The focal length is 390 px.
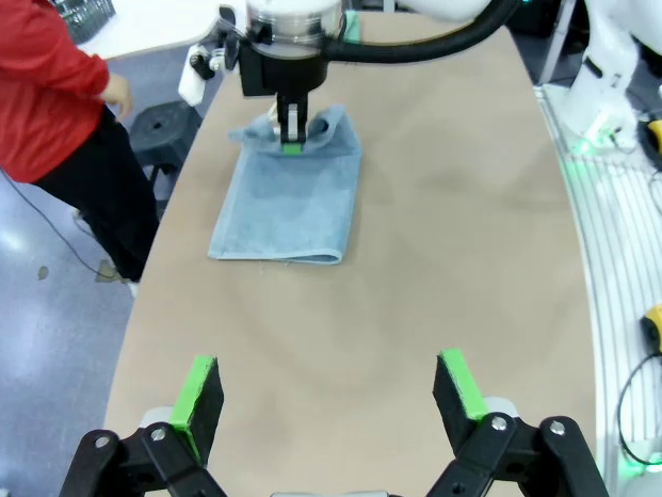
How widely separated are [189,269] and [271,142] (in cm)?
20.5

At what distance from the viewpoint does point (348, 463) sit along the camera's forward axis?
14.28 inches

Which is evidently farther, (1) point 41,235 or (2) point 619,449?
(1) point 41,235

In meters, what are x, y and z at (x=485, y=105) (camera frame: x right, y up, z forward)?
(0.268, 0.249, 0.604)

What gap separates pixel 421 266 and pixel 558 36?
192.1cm

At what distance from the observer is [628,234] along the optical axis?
616mm

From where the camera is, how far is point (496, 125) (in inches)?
22.80

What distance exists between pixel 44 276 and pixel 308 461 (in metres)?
1.86

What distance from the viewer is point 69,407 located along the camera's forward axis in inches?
49.44

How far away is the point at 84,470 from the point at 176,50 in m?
2.97

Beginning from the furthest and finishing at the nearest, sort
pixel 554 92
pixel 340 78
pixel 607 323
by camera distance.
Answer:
pixel 554 92 > pixel 340 78 > pixel 607 323

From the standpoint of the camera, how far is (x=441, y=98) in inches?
24.29

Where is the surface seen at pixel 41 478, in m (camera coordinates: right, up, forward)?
(-1.242, -0.975, 1.094)

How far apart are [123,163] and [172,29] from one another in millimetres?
387

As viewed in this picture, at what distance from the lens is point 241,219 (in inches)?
20.56

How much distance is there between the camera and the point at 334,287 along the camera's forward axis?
0.46m

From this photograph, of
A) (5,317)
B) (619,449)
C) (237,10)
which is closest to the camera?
(237,10)

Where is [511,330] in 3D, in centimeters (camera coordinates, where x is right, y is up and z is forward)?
(21.4, -9.6, 41.8)

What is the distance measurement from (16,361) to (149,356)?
1.63 metres

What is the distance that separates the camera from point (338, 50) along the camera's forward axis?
0.30 m

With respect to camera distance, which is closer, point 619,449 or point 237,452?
point 237,452

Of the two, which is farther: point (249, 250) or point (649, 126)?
point (649, 126)

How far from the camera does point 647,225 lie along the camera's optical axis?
62.0 centimetres
